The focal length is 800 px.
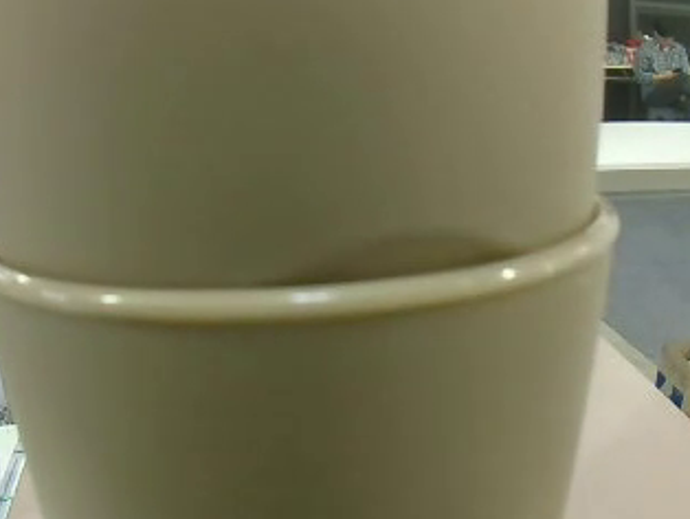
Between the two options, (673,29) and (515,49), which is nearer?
(515,49)

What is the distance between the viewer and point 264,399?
0.200ft

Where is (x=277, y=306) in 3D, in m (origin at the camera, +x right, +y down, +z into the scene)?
(-0.005, 0.004, 0.059)

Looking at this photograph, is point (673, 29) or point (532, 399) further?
point (673, 29)

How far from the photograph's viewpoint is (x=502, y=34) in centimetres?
5.9

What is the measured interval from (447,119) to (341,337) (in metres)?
0.02

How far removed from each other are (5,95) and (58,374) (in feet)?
0.08

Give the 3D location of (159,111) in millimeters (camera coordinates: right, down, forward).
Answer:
(-13, -11, 56)

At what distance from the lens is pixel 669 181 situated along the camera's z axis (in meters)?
1.83

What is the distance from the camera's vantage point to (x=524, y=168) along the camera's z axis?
0.208 ft

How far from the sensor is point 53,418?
69 millimetres

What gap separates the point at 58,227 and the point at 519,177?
3.8 centimetres

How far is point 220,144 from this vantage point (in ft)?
0.18

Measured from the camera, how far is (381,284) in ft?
0.20

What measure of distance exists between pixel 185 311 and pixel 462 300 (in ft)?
0.07

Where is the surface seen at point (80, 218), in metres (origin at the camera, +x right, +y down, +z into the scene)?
(-0.021, -0.004, 0.061)

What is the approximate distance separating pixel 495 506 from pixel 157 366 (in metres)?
0.04

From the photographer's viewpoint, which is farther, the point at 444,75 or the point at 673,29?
the point at 673,29

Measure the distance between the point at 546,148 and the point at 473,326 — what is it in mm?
16

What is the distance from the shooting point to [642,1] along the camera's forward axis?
231.74 inches

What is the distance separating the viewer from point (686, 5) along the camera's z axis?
5.89 m
